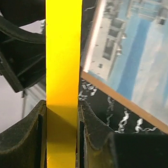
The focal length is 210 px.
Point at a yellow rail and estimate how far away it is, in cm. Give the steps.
Pixel: (64, 34)
Edges: (46, 77), (79, 77)
Apparent size = 79 − 46 = 33 px
Actual size ≈ 1.9 cm
Depth = focal length × actual size / apparent size = 210 × 1.9 / 33 = 12.1 cm
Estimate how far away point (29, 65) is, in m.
0.213
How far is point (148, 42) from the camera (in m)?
0.382
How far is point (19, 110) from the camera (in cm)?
83.0
